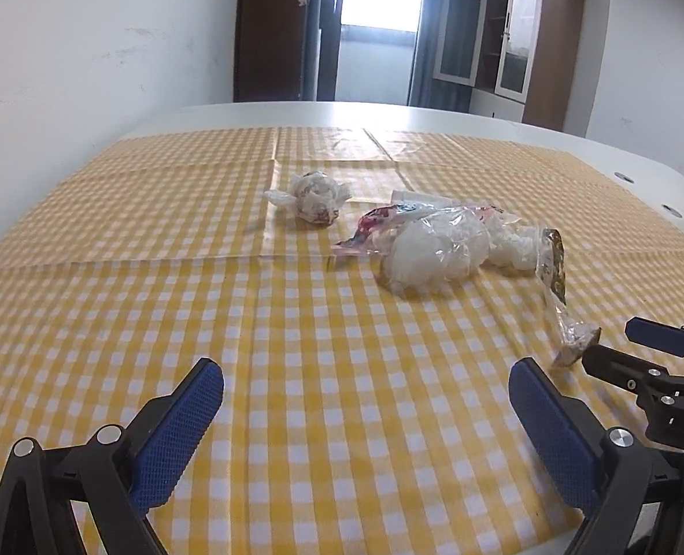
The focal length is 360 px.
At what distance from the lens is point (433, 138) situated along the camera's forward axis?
28.42 inches

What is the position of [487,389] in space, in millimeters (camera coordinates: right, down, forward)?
(93, 74, 209)

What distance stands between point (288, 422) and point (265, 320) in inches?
3.35

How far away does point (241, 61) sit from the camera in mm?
1948

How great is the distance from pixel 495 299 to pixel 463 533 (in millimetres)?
198

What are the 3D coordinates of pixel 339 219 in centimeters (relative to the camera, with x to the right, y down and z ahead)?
(-0.3, -6.3, 38.3)

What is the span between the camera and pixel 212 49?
4.703 feet

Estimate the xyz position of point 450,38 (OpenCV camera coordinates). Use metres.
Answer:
(0.975, -2.209, 2.635)

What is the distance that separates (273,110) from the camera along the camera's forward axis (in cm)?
88.4

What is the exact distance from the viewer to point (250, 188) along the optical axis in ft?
1.445

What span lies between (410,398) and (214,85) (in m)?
1.888

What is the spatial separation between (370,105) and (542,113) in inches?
74.53

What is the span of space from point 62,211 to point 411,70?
3.621 meters

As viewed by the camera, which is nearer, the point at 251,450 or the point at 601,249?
the point at 251,450

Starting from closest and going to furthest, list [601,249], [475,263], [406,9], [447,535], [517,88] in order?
1. [447,535]
2. [475,263]
3. [601,249]
4. [517,88]
5. [406,9]

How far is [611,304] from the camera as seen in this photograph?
283 millimetres

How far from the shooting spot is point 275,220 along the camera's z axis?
370 mm

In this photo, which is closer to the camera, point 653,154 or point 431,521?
point 431,521

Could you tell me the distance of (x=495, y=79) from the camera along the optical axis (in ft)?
8.021

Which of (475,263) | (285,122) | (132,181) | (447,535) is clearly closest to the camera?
(447,535)

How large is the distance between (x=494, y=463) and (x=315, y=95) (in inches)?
137.85

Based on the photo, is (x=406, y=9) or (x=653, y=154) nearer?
(x=653, y=154)

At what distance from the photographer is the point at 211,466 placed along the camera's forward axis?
6.23 inches
